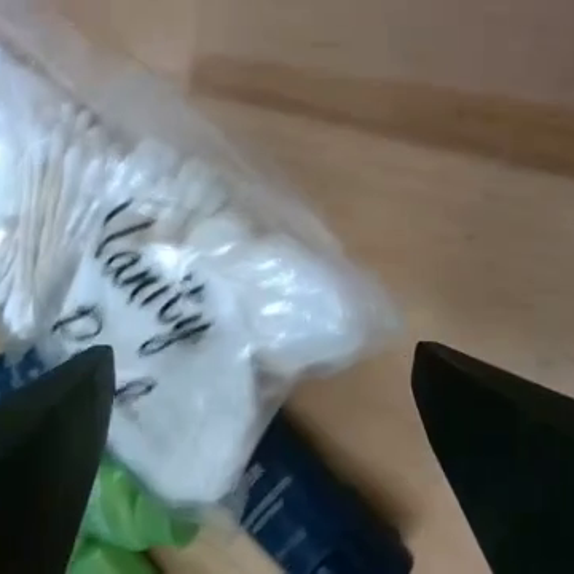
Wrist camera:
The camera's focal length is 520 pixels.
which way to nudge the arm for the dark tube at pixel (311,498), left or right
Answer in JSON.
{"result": "right"}
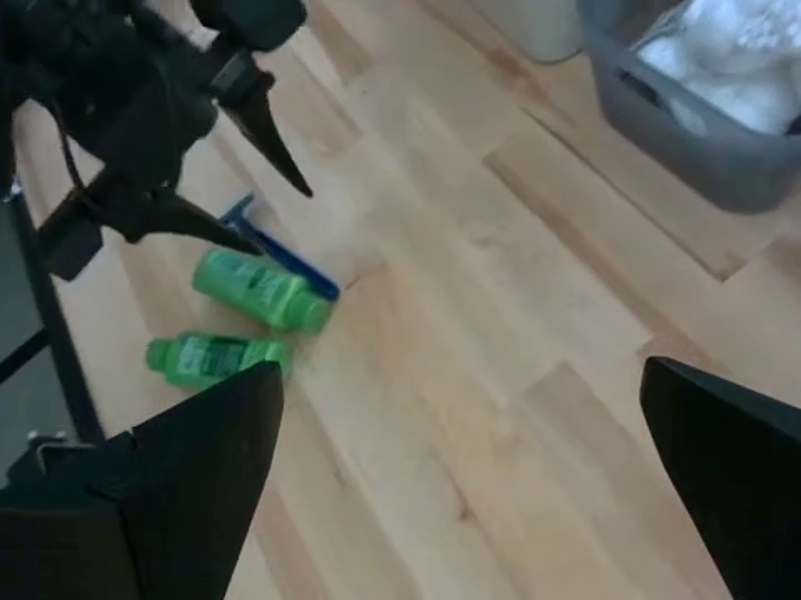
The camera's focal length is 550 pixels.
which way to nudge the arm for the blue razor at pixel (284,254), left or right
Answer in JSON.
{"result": "left"}
